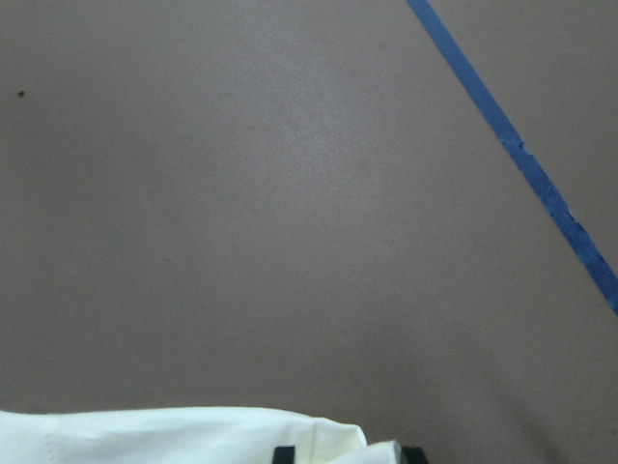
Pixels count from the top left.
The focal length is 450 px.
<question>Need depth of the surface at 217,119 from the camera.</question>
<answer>0.232 meters.</answer>
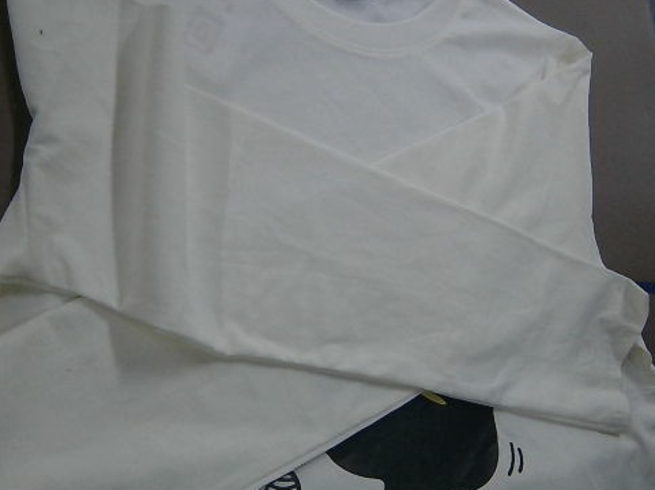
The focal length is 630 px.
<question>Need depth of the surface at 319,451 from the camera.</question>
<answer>0.352 meters.</answer>
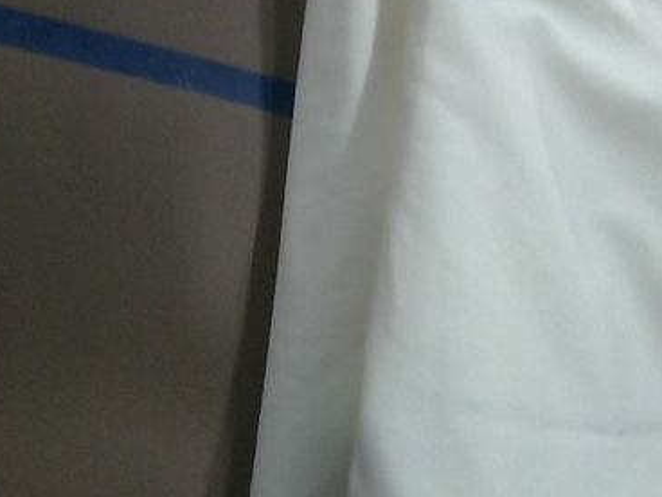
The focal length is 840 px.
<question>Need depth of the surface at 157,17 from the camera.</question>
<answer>0.208 meters.</answer>
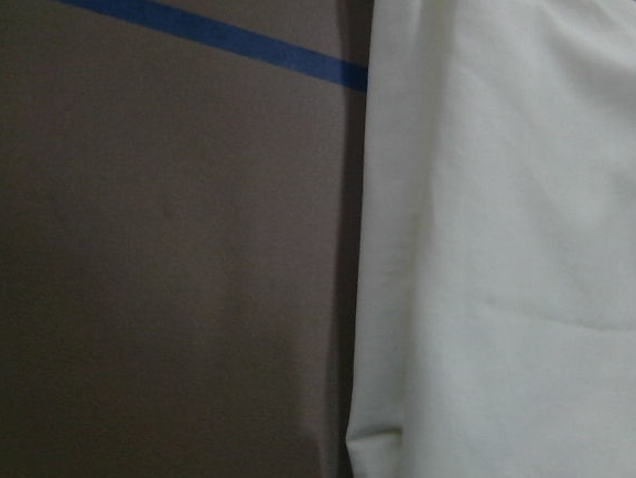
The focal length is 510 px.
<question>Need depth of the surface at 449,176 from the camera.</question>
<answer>0.192 meters.</answer>
